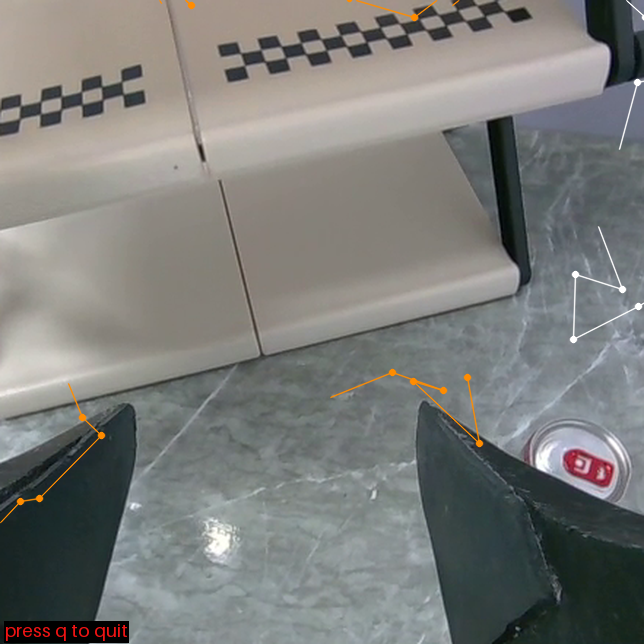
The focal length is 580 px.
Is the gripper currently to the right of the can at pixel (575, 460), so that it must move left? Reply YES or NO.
NO
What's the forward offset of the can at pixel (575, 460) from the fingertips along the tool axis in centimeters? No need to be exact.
13 cm
